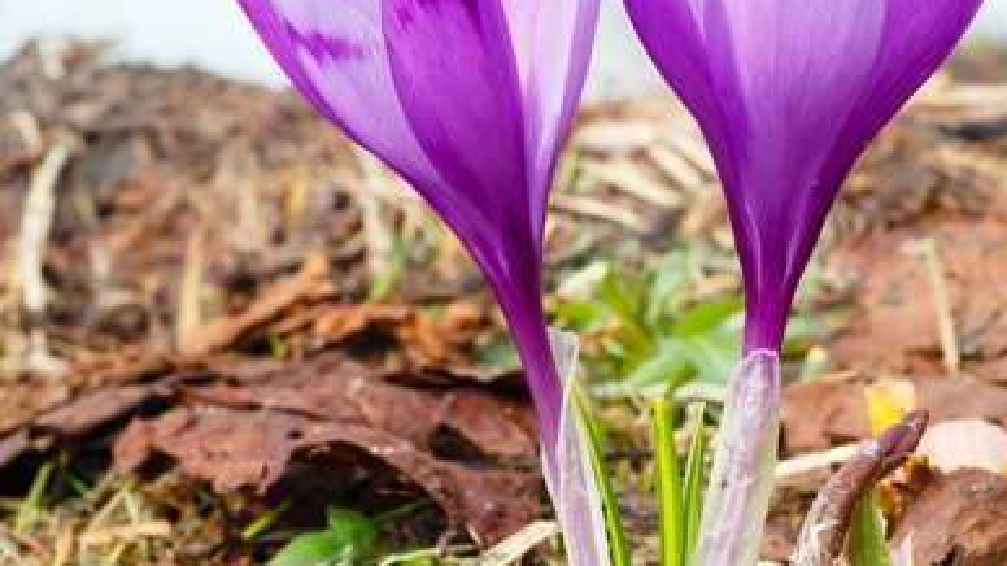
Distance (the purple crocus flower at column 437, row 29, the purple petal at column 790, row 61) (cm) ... 3.2
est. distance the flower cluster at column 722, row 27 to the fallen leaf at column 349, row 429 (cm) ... 10.4
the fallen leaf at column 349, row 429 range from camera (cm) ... 35.1
